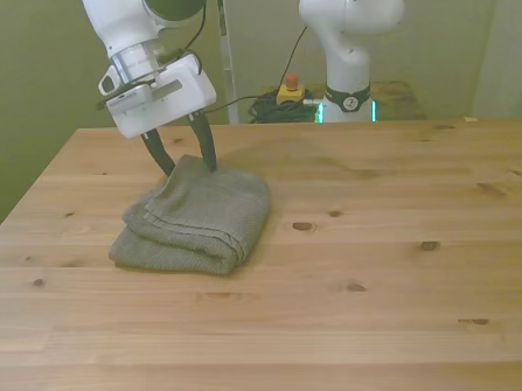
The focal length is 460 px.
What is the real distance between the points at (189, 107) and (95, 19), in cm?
18.9
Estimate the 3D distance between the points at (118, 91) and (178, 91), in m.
0.112
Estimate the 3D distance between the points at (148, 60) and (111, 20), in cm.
7.6
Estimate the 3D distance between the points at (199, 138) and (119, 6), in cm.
22.5
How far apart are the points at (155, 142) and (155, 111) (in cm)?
6.4
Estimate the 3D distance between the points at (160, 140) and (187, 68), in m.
0.161
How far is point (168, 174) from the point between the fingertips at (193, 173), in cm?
4.5
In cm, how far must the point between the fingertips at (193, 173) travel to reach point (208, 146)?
6.4
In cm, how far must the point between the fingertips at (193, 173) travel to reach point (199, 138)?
7.7
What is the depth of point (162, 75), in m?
0.701
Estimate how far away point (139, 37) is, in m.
0.692
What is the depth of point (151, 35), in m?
0.706
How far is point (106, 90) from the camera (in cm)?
74.4
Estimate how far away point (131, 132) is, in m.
0.777
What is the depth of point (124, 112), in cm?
76.6
